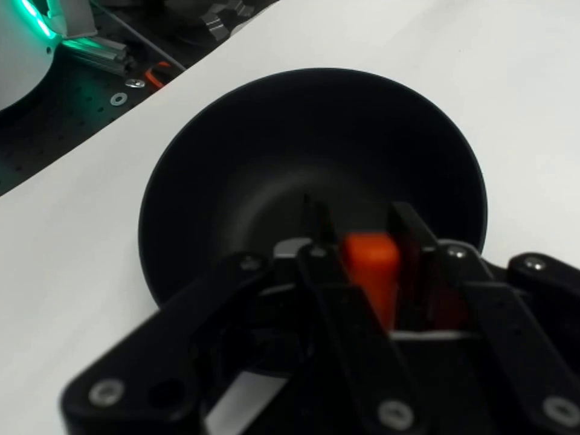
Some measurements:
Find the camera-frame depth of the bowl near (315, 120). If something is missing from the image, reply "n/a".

~28.9 cm

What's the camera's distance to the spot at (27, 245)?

~31.1 cm

